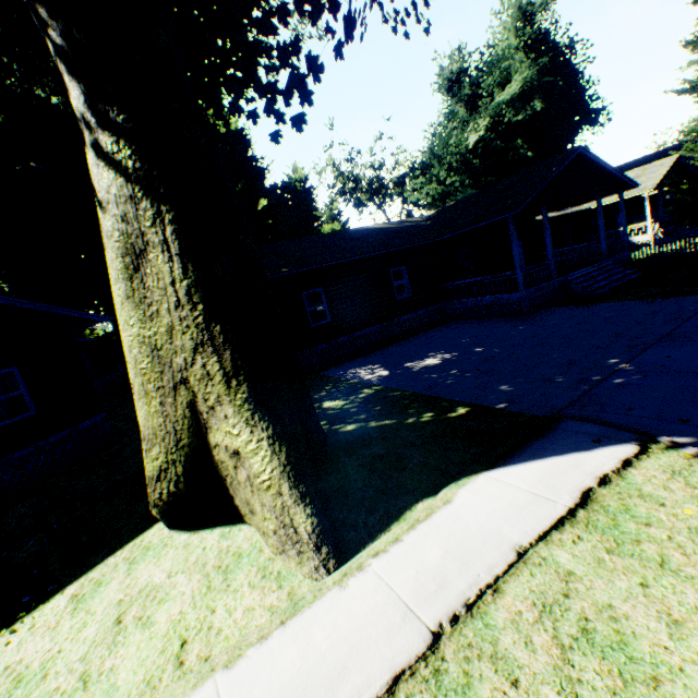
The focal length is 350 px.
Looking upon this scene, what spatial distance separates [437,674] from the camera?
2.82 meters

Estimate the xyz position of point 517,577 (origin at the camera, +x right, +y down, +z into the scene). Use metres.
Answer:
(1.67, 2.26, 3.46)

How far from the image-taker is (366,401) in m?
9.98

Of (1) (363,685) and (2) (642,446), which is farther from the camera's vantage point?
(2) (642,446)

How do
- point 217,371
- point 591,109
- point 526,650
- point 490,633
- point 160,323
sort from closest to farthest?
point 526,650
point 490,633
point 217,371
point 160,323
point 591,109

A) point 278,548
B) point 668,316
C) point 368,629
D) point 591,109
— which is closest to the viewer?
point 368,629

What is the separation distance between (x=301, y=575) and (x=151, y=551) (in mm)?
2974

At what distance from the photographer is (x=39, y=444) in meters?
11.0

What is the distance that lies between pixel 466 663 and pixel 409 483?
9.20ft

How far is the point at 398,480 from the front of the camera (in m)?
5.79

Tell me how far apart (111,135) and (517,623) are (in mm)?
7829

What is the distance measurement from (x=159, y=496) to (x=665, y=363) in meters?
10.2

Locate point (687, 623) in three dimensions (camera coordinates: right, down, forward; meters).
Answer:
(2.64, 2.14, 2.72)

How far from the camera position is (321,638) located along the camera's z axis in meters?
3.38

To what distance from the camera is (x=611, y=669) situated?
8.41 ft

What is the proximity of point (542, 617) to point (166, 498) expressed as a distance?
5530 mm

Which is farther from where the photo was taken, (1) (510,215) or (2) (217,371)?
(1) (510,215)

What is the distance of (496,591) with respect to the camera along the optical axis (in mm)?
3369

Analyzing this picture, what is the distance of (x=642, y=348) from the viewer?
8516 millimetres

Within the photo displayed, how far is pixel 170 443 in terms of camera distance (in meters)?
5.73

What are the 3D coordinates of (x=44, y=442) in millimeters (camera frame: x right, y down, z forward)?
(-9717, 2972, 11125)

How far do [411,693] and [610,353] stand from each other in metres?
8.88

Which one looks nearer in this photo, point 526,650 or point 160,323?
point 526,650
